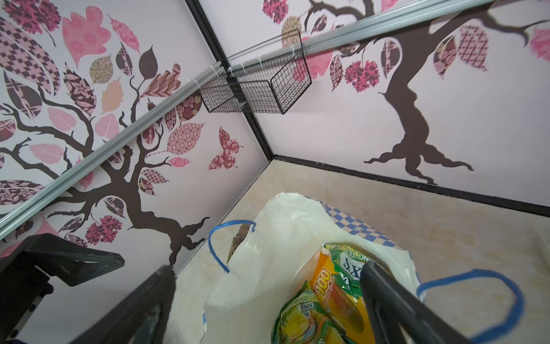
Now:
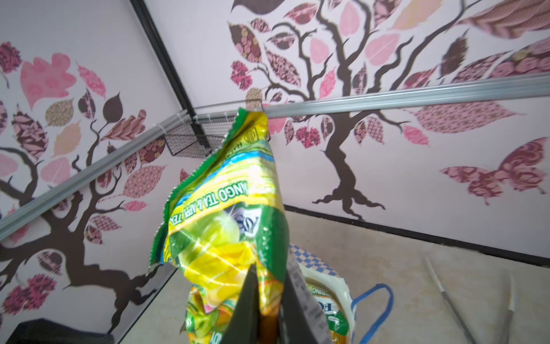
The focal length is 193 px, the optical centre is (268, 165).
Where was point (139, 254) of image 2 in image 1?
[187, 206]
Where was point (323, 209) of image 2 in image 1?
[378, 170]
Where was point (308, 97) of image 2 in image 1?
[365, 13]
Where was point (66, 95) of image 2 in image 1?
[104, 51]
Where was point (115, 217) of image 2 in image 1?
[162, 172]
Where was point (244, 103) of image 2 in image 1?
[280, 42]
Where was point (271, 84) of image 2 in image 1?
[313, 6]
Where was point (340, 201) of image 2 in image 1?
[403, 160]
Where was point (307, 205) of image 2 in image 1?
[357, 165]
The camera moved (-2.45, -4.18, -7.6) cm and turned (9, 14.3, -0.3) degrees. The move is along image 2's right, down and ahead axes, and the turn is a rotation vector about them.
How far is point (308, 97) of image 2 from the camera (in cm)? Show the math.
Same point in image 1: (365, 13)
Lens distortion: small, but non-square pixels can throw off triangulation
Depth ≈ 56.1 cm
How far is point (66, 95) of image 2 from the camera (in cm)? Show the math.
Same point in image 1: (104, 51)
Lens distortion: small, but non-square pixels can throw off triangulation
Depth ≈ 50.5 cm
